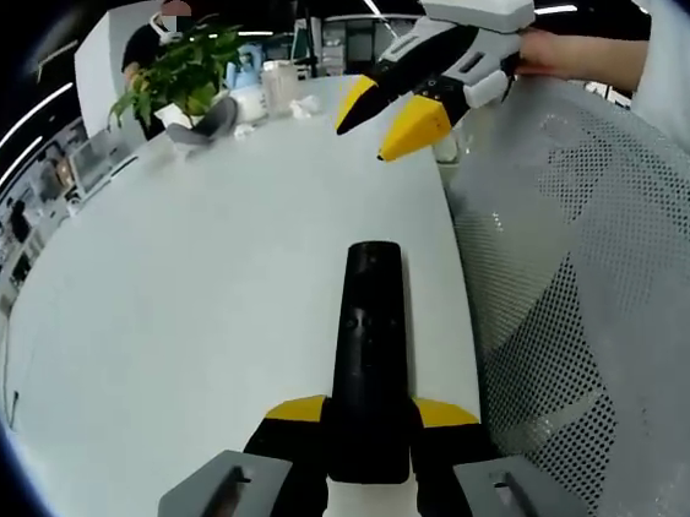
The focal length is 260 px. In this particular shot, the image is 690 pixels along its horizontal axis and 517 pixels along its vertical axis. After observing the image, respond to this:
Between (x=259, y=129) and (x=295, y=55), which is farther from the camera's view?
(x=295, y=55)

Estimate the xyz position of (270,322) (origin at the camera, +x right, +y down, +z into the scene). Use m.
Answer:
(-0.051, 0.042, 0.165)

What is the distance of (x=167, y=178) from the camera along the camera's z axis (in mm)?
395

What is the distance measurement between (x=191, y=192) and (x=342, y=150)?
8.97 inches

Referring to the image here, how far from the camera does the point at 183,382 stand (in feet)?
0.44

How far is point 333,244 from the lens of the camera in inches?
8.30

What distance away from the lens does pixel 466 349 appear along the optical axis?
0.441ft

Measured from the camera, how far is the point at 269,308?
173 mm

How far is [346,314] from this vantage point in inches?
5.36

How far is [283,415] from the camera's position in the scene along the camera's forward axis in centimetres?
8.6

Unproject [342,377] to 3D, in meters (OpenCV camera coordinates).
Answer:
(-0.002, 0.055, 0.112)

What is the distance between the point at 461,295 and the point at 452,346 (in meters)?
0.04

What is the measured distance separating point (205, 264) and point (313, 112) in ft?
1.47

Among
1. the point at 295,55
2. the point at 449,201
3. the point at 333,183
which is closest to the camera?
the point at 449,201

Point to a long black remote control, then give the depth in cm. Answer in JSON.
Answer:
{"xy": [369, 333], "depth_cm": 12.2}

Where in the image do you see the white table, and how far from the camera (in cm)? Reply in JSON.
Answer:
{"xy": [190, 284], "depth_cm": 19.7}

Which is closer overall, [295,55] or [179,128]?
[179,128]

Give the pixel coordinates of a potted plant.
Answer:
[184,66]

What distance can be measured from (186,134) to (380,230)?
1.496ft

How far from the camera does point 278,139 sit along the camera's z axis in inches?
16.61
